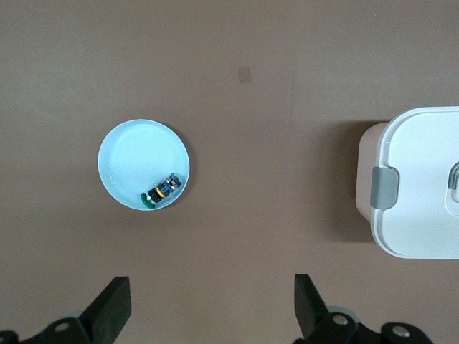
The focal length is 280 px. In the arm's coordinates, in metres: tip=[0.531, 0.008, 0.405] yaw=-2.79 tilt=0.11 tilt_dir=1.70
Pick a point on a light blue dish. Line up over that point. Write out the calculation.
Light blue dish: pixel (140, 152)
Spot straight below the gripper: (231, 166)
Gap right in the image ≈ -0.183 m
Gap up in the image ≈ 0.033 m
Image right, in the arm's axes = (cos(yaw), sin(yaw)) = (cos(-2.79), sin(-2.79)) = (-0.939, -0.344)
Image up, in the arm's axes = (-sin(yaw), cos(yaw)) = (0.344, -0.939)
Move = gap right × image right + gap up × image up = -0.183 × (-0.939, -0.344) + 0.033 × (0.344, -0.939) = (0.183, 0.032) m
Goal = tip + move = (0.531, 0.008) + (0.183, 0.032) = (0.714, 0.040) m
Distance to move = √(0.183² + 0.032²) = 0.186 m
Already lined up (within 0.02 m)? 0.186 ≥ 0.02, so no
